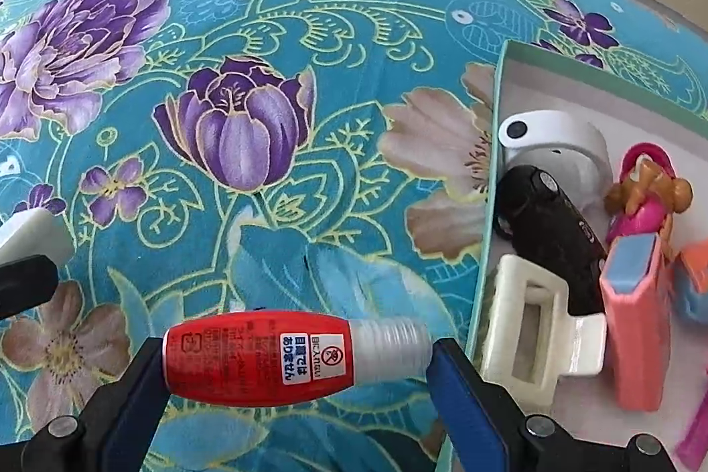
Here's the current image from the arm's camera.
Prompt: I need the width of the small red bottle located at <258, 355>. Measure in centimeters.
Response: 2.6 cm or so.

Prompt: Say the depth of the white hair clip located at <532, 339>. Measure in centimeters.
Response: About 12.9 cm.

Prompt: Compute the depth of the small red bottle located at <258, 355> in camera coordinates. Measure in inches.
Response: That's 4.1 in.

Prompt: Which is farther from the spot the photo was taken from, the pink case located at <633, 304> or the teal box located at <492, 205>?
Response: The teal box is the farther one.

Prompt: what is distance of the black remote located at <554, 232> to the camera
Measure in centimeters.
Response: 14.2 cm, roughly.

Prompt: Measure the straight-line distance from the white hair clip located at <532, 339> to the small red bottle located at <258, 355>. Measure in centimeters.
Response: Close to 9.9 cm.

